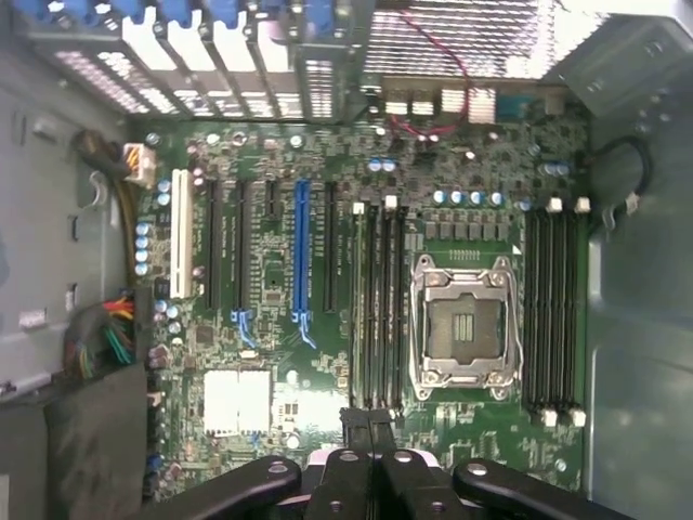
How much distance separates the camera from the bare processor socket at pixel 461,325 (inches)? Tell me briefly. -> 12.0 in.
Please compute the straight-line distance between the motherboard at pixel 325,374 and the bare processor socket at pixel 461,325. (in inches) Tell me briefly. -> 4.1 in
distance from camera to the motherboard at pixel 325,374 (inches)? Tell me briefly. -> Somewhere near 11.9 in.
How much distance separates the camera from the surface at 26,488 (inches)? Tell me briefly. -> Somewhere near 6.8 in.
When you look at this photo, can you tell me which of the two, the surface at 521,346 or the surface at 544,75, is positioned farther away from the camera that took it? Tell me briefly. -> The surface at 521,346, it's more distant.
Quick one: depth of the surface at 443,269 (inches)? Tell me briefly. -> It's 11.9 in away.
Quick one: depth of the surface at 623,154 (inches)? Tell me briefly. -> Roughly 10.7 in from the viewpoint.
